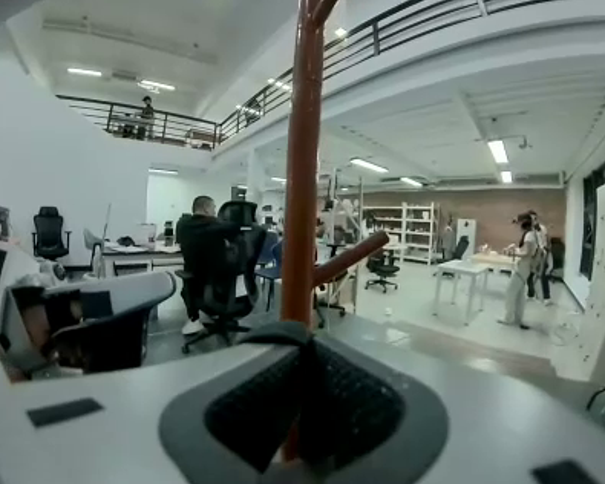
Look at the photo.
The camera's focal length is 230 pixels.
Between the point at <238, 311> and the point at <377, 265>, the more distant from the lens is the point at <377, 265>.
Between the point at <160, 325> and the point at <304, 135>, the one that comes first in depth is the point at <304, 135>.
From the viewpoint of this photo, the point at <388, 95> is 2.01 m away.
Along the camera's viewing axis, the point at <114, 224> is 3.62 m out.
The segment joining the point at <388, 95> and the point at <238, 311> has a length of 2.45 m.
The point at <504, 95> is at a depth of 1.83 m.
The point at <504, 95> and the point at <160, 325> sit about 4.58 m from each other.
